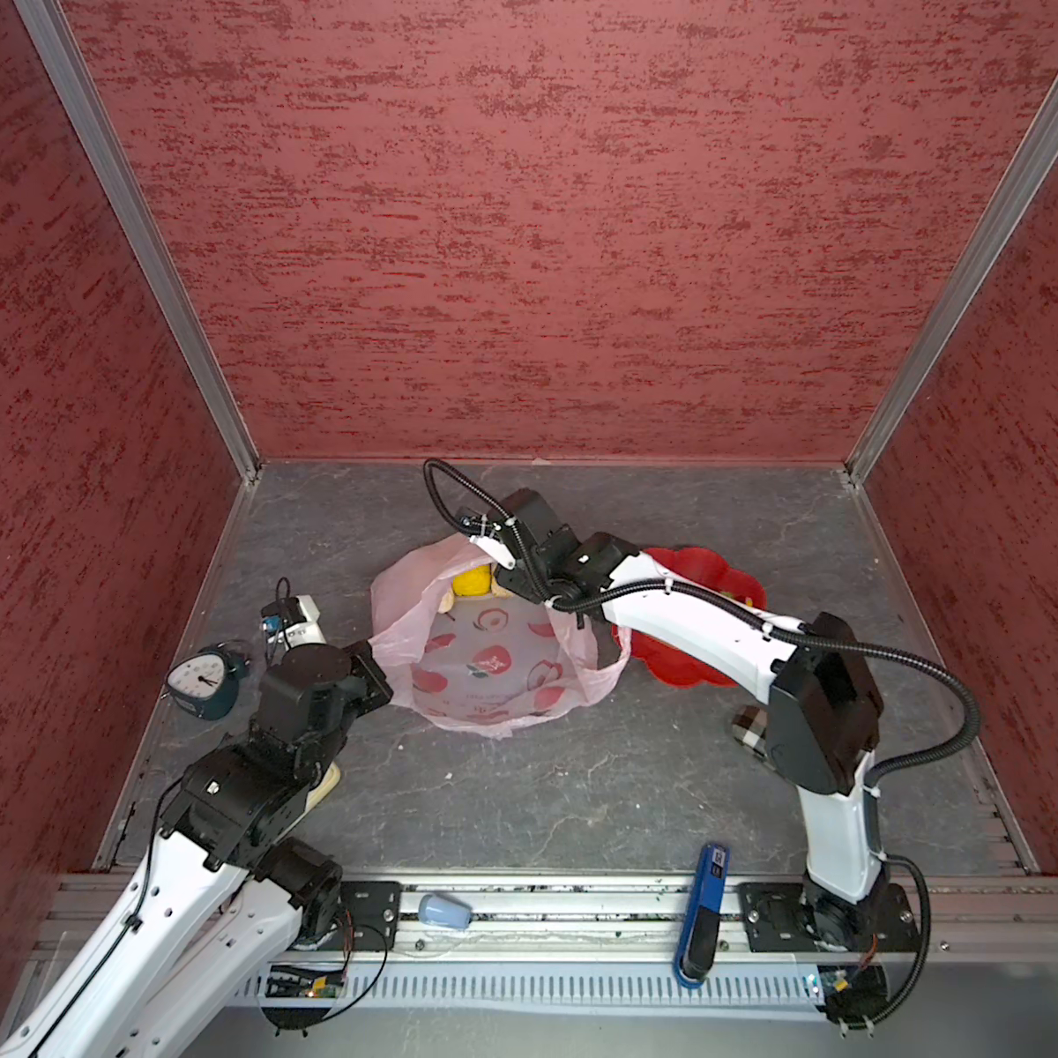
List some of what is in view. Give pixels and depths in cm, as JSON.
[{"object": "green alarm clock", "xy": [198, 680], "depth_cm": 89.7}, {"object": "blue black handheld device", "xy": [715, 859], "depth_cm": 76.7}]
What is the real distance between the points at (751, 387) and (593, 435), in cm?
29.4
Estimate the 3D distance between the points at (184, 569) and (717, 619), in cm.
88.7
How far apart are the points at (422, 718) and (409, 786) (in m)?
0.146
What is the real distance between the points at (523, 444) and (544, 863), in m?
0.732
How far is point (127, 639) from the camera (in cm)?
89.8
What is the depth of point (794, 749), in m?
0.524
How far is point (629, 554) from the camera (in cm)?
63.4
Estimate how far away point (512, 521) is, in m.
0.658
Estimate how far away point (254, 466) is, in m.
1.260
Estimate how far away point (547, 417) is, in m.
1.184
